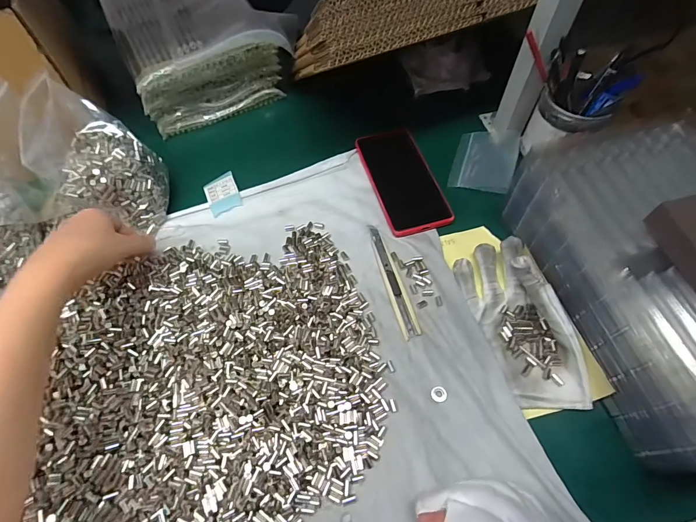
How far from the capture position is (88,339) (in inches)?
14.59

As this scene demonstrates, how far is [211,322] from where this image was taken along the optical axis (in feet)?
1.26

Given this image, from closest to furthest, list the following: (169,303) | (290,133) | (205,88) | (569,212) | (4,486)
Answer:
(4,486) < (569,212) < (169,303) < (205,88) < (290,133)

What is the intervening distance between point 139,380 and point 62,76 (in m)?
0.35

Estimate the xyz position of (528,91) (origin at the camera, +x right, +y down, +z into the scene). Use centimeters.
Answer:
(20.8, -19.5, 43.6)

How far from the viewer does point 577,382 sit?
1.133 ft

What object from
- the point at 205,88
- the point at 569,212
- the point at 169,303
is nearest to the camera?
the point at 569,212

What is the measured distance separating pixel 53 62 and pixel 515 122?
53.5 cm

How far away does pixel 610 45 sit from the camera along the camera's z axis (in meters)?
0.47

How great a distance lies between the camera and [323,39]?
0.37 metres

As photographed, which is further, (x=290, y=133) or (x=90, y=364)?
(x=290, y=133)

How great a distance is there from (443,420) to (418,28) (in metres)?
0.37

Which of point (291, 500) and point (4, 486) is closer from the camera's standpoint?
point (4, 486)

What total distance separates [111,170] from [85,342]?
0.18m

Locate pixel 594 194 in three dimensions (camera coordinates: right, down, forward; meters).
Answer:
(0.223, -0.060, 0.342)

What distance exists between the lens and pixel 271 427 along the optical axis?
0.33m

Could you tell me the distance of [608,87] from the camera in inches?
15.89

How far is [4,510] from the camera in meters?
0.23

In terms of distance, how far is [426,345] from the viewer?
0.38 meters

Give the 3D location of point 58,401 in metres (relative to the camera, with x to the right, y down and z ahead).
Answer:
(-0.265, 0.129, 0.345)

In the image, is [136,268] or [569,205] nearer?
[569,205]

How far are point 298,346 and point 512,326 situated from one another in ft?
0.70

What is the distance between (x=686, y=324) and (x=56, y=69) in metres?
0.64
